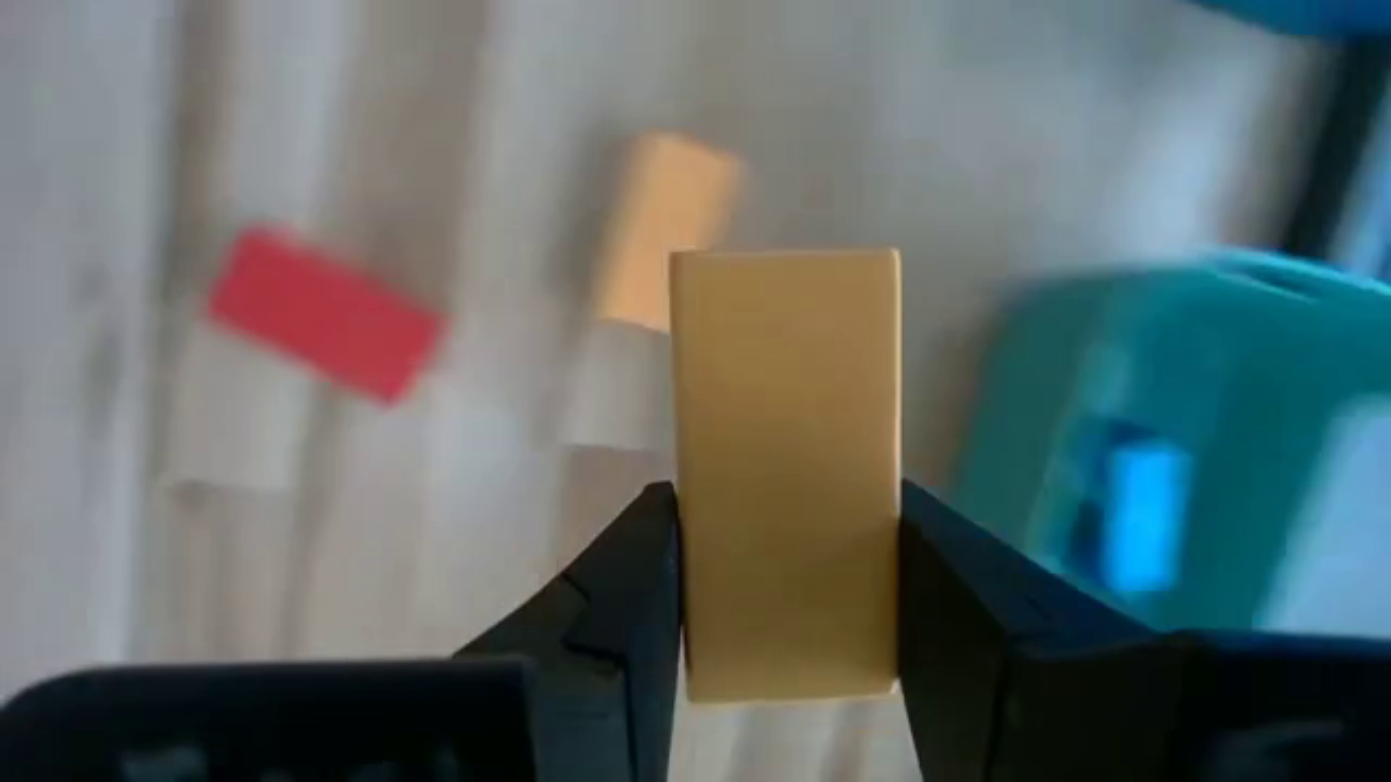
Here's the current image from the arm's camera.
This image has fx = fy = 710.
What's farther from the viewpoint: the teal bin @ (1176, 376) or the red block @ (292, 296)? the teal bin
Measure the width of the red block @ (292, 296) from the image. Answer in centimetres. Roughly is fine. 3 centimetres
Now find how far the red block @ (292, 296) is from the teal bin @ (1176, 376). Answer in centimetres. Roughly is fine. 35 centimetres
